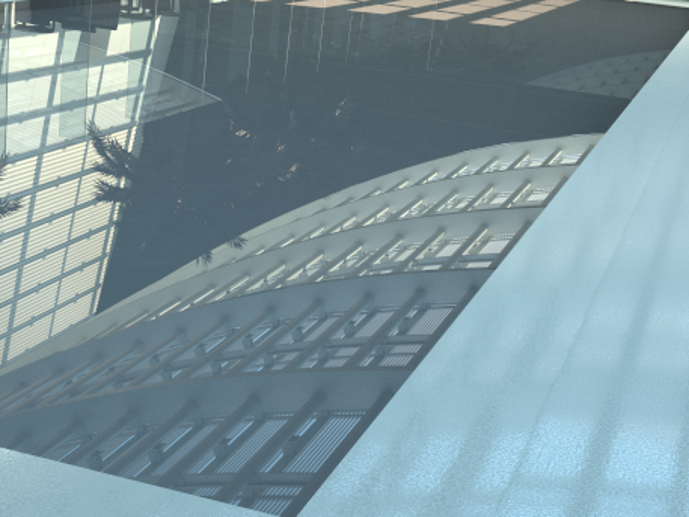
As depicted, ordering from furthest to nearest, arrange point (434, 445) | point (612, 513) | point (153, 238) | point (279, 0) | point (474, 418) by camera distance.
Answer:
point (279, 0) > point (153, 238) > point (474, 418) > point (434, 445) > point (612, 513)

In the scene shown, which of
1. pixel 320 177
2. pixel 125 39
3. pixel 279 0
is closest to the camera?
pixel 320 177

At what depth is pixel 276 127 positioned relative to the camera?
35.8ft

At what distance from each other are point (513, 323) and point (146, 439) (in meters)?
2.35

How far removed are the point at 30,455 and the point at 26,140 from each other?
5.39 metres

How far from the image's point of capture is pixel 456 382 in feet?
17.5

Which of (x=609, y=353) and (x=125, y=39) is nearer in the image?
(x=609, y=353)

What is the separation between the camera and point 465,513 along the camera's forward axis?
4090 mm

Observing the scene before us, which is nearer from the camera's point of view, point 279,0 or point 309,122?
point 309,122

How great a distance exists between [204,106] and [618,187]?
3.70m

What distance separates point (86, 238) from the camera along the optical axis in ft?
22.5

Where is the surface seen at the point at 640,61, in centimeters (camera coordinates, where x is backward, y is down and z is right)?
(-2012, -282, 428)

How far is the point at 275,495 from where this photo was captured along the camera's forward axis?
410cm

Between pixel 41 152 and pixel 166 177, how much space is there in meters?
0.95

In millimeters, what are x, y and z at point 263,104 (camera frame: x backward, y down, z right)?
(-12010, -1358, -737)

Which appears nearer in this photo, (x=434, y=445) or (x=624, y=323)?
(x=434, y=445)

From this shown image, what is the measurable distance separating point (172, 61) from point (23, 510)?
1098 centimetres

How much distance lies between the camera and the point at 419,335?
5.91 m

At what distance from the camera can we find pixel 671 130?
43.0 feet

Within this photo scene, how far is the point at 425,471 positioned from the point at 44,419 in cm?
132

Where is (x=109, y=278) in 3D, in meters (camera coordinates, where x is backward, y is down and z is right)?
(-6.21, 0.09, -1.11)

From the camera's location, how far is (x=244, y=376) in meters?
5.13

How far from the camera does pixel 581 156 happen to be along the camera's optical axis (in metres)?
11.2
